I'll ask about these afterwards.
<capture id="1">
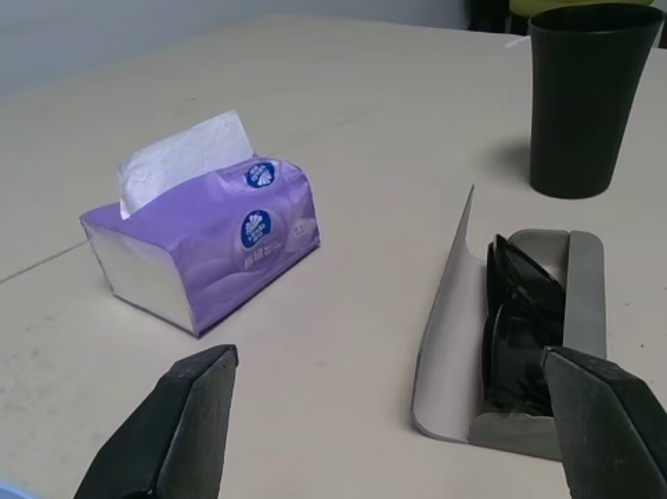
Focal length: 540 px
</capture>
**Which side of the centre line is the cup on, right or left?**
right

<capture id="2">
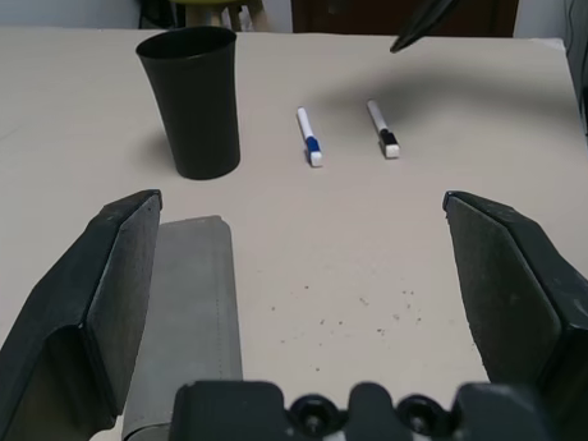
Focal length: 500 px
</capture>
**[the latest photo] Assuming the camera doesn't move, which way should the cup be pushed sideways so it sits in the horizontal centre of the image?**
right

